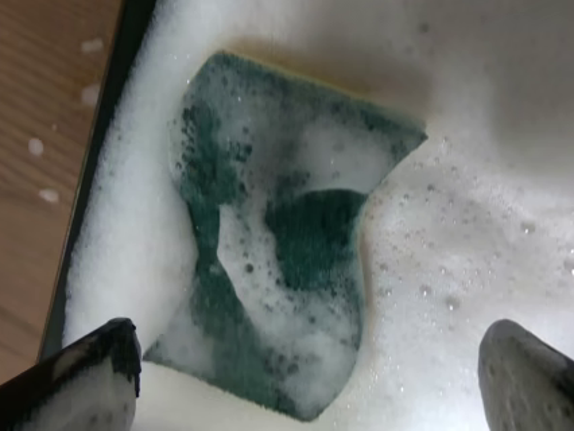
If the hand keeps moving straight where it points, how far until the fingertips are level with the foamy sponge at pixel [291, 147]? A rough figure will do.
0.06 m or so.

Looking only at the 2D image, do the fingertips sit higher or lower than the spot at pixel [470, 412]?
In the 2D image, the fingertips appear higher than the spot at pixel [470, 412].

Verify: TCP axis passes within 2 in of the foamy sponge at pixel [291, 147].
Yep

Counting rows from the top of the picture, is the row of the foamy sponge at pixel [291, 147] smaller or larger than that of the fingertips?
The row number is smaller for the foamy sponge at pixel [291, 147].

